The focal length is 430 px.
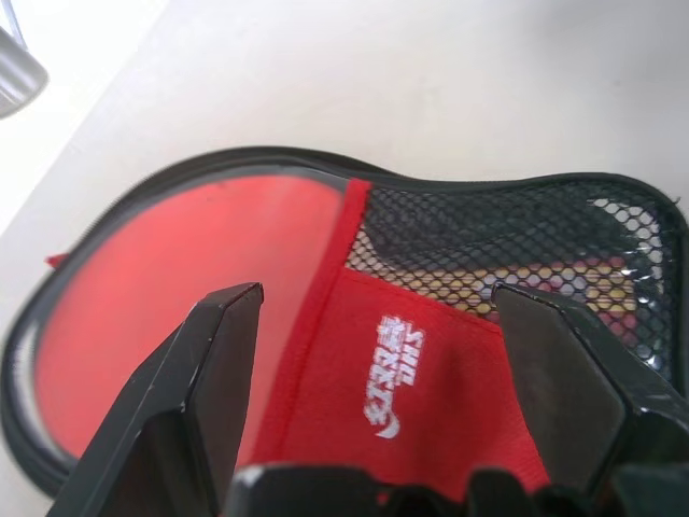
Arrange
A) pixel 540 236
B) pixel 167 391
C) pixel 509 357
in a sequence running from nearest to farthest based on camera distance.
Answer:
pixel 167 391 < pixel 509 357 < pixel 540 236

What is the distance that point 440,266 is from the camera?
144mm

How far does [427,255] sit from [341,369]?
0.163 feet

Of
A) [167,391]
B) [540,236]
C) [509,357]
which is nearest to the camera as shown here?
[167,391]

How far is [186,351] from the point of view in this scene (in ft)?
0.220

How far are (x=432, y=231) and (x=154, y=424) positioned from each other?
11.4 centimetres

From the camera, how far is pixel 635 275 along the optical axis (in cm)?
12.2

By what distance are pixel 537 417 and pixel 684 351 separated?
0.056 m

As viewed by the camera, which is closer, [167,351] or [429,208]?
[167,351]

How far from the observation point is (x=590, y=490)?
6.5 centimetres

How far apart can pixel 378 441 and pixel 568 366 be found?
0.205ft

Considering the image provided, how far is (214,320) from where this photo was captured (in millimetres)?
73

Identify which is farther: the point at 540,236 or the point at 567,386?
the point at 540,236

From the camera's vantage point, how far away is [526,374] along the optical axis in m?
0.086

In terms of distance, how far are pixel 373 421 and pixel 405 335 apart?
26 millimetres

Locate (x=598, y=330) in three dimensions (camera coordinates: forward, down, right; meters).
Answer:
(0.071, 0.012, 0.043)

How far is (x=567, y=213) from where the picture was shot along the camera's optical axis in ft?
0.447

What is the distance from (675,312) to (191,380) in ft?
0.403

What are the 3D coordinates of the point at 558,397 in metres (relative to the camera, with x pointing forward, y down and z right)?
(0.075, 0.024, 0.038)

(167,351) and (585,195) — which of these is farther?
(585,195)

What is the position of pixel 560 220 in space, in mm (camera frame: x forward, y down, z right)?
(135, -13, 69)

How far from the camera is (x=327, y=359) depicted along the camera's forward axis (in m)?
0.131

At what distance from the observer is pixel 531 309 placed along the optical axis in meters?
0.085
